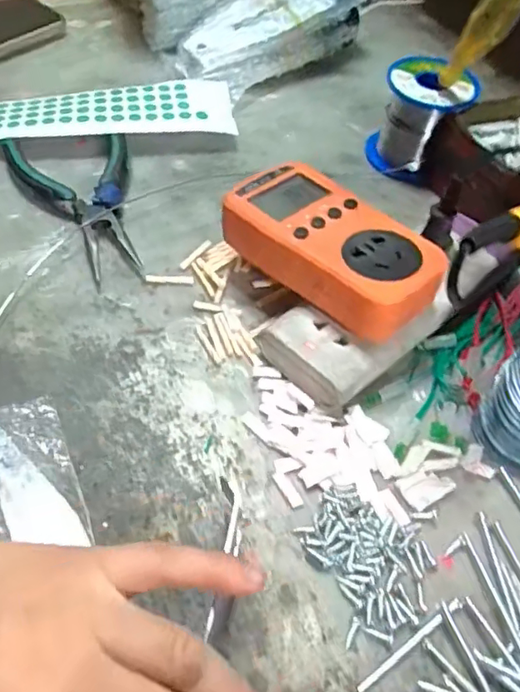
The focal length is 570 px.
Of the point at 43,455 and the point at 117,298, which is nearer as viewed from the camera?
the point at 43,455

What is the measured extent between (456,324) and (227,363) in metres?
0.146

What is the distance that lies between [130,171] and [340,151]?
0.173 meters

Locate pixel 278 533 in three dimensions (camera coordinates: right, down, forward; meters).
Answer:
(0.009, 0.093, 0.281)

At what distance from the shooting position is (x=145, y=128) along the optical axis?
1.451 feet

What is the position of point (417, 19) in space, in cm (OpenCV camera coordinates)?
(15.9, -33.0, 60.8)

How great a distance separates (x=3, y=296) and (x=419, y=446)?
26.3 centimetres

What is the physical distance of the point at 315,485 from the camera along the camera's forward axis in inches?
11.66

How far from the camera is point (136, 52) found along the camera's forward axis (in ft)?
1.761

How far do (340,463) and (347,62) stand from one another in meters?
0.427

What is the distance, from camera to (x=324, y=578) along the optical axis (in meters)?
0.270

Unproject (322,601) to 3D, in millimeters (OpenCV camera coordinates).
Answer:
(29, 118, 264)

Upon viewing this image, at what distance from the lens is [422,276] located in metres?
0.304

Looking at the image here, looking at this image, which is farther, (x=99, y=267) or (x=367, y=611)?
(x=99, y=267)

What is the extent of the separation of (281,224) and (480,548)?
0.198m

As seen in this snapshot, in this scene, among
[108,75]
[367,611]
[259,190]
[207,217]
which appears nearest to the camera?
[367,611]

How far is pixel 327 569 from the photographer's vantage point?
0.892 feet

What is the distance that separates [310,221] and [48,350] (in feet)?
0.553

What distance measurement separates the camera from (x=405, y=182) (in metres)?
0.465

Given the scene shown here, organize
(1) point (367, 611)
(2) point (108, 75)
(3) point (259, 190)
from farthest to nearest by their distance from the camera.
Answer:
(2) point (108, 75), (3) point (259, 190), (1) point (367, 611)

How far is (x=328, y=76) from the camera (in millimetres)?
538

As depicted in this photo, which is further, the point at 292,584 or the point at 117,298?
the point at 117,298

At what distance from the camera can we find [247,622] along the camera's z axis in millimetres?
255
